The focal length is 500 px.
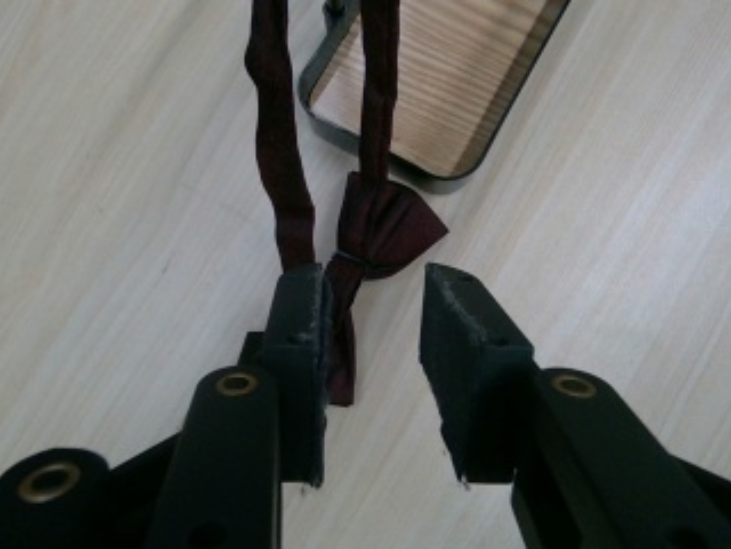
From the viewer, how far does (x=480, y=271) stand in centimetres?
26.2

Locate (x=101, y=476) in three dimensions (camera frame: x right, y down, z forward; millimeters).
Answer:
(-31, 24, 55)

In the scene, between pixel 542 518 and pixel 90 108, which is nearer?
pixel 542 518

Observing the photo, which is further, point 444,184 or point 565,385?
point 444,184

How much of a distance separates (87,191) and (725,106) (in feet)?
1.139

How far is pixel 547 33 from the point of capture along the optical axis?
0.265m

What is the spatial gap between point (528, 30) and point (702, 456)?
0.754 feet

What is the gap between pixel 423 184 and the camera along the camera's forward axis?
10.01 inches

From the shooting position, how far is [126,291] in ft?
0.868

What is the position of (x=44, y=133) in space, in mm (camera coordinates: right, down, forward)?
(-189, -83, 276)

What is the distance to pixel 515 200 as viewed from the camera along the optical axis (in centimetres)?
26.6

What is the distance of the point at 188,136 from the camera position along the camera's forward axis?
0.273 m

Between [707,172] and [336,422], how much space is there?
0.229 m

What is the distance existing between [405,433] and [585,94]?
20.2cm

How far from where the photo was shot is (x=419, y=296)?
0.261m

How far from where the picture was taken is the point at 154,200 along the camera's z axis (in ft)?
0.885

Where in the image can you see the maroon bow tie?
(389, 225)
